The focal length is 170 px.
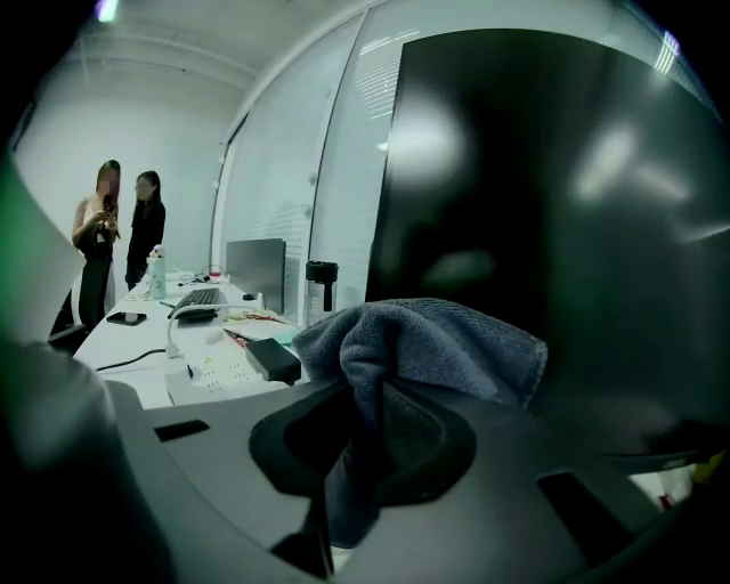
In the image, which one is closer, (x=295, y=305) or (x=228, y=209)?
(x=295, y=305)

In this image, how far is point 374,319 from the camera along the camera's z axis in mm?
94

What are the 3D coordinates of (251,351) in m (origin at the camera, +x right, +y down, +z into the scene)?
(-0.171, 0.092, 0.220)

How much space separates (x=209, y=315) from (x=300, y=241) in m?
0.357

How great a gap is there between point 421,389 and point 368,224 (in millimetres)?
335

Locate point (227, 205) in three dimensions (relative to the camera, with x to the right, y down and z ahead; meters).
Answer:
(-1.119, -0.673, 1.078)

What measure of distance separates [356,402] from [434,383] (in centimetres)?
4.6

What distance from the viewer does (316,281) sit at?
32.9cm

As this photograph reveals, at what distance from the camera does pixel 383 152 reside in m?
0.313

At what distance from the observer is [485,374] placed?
7.2 centimetres

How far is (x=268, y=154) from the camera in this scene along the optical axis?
642 millimetres

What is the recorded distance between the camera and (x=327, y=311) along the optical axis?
0.332 metres

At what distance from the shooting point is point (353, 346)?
3.73 inches

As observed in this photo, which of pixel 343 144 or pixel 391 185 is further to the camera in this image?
pixel 343 144

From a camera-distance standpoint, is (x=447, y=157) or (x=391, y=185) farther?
(x=391, y=185)

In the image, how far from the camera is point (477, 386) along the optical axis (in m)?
0.069
